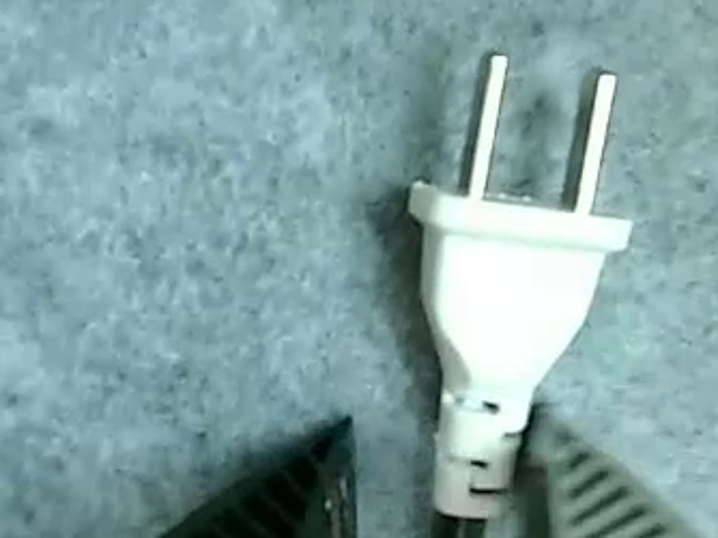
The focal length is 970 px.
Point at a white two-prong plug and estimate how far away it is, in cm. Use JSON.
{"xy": [508, 263], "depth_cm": 10.2}
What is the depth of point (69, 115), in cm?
10.4
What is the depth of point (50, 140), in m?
0.10
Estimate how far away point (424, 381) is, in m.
0.12
